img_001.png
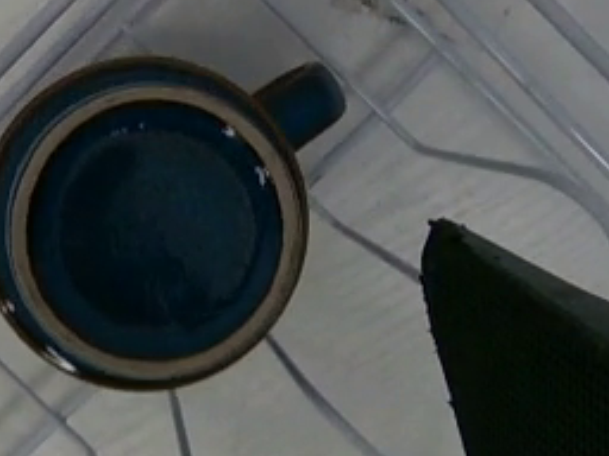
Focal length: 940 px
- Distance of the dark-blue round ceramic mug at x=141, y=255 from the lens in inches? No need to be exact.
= 6
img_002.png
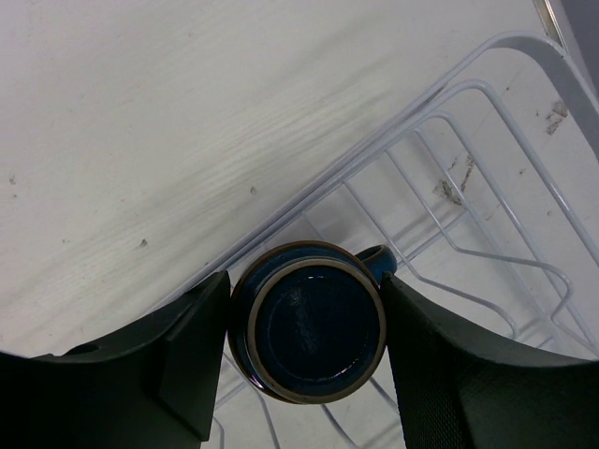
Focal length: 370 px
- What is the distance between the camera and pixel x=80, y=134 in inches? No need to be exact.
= 9
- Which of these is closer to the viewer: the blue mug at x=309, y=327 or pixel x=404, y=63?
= blue mug at x=309, y=327
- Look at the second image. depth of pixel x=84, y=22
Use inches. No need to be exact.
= 8
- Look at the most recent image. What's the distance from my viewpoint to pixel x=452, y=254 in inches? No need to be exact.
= 10
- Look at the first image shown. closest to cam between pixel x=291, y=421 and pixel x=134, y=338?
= pixel x=134, y=338
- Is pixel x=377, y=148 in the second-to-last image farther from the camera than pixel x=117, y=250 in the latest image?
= yes
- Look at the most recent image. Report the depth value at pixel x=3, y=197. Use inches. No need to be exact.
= 9
